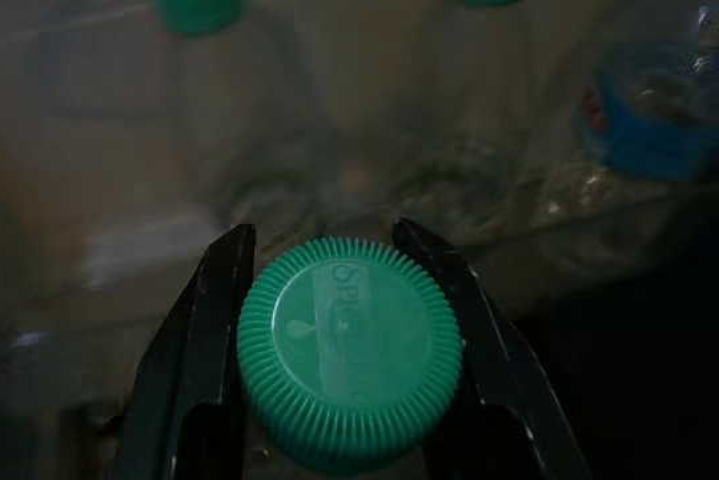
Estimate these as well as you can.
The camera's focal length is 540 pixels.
Operator: Let's figure out how wide the green-capped bottle at (349,348) is.
A: 0.6 cm
B: 1.3 cm
C: 2.9 cm
Robot: C
Operator: Estimate the distance between the camera and the green-capped bottle at (349,348).
A: 32.6 cm
B: 6.9 cm
C: 15.0 cm
Robot: B
